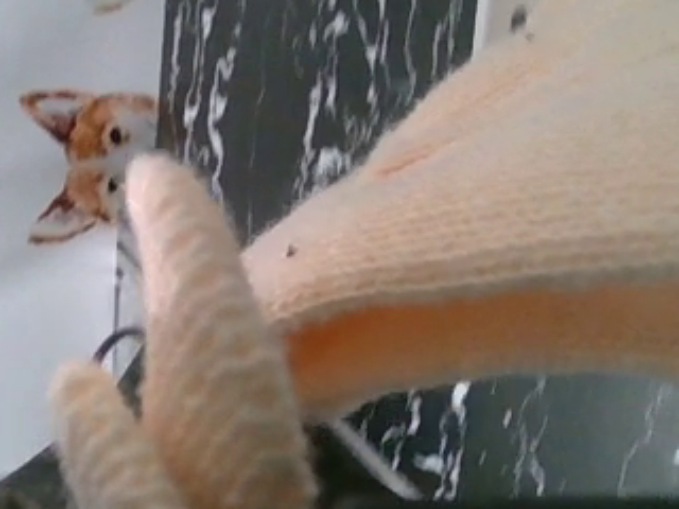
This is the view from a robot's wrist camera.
pixel (x=54, y=45) depth from viewpoint: 672 mm
pixel (x=85, y=463) depth from viewpoint: 81 mm
pixel (x=126, y=28) depth from viewpoint: 706 mm
pixel (x=567, y=448) depth from viewpoint: 386 mm
